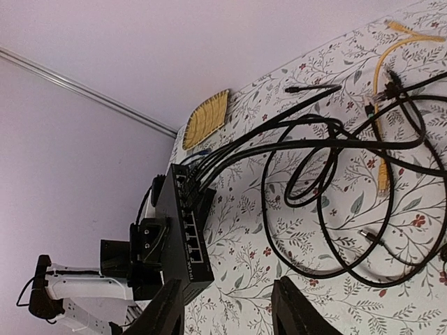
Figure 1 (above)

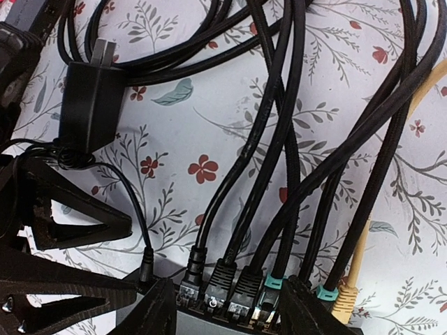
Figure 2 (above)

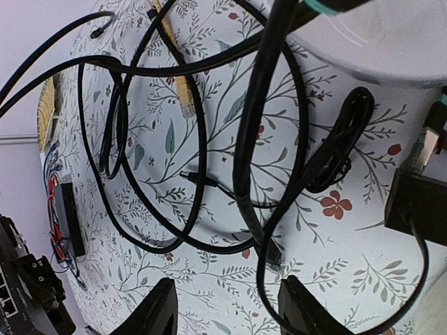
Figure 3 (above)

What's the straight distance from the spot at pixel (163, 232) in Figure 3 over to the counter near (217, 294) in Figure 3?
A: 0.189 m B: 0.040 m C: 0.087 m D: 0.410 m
C

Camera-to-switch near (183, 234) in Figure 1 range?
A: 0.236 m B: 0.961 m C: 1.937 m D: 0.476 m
A

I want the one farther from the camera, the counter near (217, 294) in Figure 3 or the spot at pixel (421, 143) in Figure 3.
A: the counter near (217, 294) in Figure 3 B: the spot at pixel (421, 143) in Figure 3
A

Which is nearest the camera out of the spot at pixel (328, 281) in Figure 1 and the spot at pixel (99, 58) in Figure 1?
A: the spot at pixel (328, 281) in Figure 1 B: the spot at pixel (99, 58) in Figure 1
A

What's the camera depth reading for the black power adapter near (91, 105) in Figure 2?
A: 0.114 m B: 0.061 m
A

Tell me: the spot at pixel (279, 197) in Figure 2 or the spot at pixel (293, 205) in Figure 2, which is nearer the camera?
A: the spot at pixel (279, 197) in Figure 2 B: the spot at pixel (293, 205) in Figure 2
B

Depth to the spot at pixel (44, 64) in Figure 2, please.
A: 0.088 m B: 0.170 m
B

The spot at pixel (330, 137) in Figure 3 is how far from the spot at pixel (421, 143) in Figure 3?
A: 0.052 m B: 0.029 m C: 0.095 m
A

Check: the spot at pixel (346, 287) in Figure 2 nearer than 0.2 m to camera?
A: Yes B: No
A

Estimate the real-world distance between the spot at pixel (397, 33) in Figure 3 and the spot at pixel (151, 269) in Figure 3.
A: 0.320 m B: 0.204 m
A

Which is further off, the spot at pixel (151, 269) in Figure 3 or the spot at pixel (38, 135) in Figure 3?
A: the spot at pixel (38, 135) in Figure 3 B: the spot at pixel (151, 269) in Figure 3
A

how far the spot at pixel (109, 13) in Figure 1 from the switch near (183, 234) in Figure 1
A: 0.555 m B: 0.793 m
A

